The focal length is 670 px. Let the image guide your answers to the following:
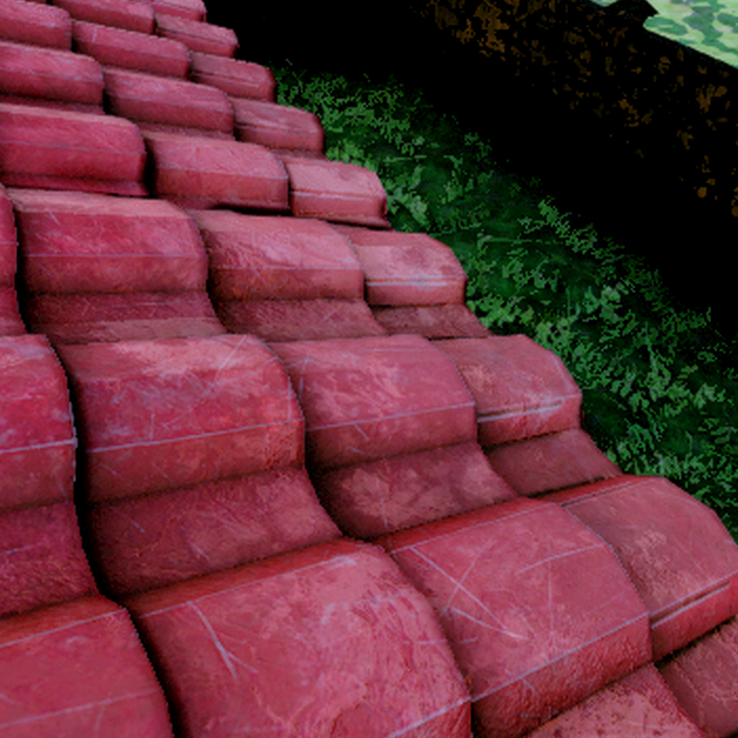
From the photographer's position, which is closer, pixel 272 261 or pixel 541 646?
pixel 541 646

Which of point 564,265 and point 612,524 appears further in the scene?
point 564,265

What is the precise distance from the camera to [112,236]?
1547 mm

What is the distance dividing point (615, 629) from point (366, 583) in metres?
0.55

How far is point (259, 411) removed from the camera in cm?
137

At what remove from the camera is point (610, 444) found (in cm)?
647

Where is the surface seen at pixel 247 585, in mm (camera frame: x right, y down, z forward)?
(-200, 331, 1099)

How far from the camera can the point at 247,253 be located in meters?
1.83

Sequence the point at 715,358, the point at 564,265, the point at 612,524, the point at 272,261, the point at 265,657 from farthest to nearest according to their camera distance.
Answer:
1. the point at 564,265
2. the point at 715,358
3. the point at 272,261
4. the point at 612,524
5. the point at 265,657

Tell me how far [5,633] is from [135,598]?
21cm

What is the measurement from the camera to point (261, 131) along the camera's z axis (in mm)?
2691

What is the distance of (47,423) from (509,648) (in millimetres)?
877

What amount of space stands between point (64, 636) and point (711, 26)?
13162 mm

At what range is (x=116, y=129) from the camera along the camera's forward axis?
6.30 feet

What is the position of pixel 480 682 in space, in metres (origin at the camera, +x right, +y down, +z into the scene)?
(0.16, 0.49, 1.23)

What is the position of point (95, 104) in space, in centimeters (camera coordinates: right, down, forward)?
(-97, -94, 217)

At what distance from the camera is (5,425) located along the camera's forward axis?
1030 millimetres

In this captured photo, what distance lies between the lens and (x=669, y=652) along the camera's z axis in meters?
1.64

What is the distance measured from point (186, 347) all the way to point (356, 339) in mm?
519

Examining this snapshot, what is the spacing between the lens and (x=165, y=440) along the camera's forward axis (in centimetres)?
122

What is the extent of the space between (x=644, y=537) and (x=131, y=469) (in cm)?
118

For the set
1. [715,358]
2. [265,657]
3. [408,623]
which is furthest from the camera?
[715,358]

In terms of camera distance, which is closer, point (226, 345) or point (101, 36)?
point (226, 345)
